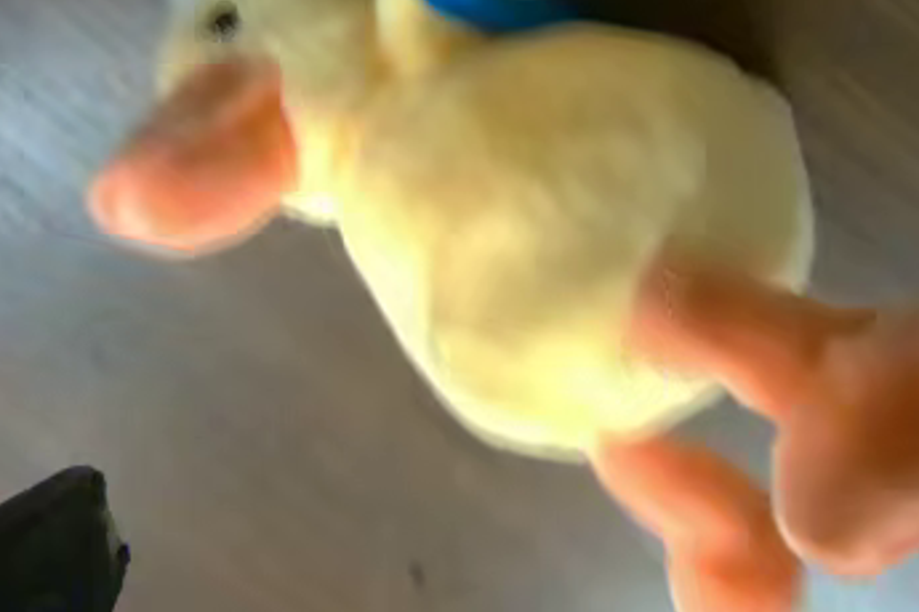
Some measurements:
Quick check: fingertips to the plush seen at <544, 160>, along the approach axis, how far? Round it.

Something like 4 centimetres.

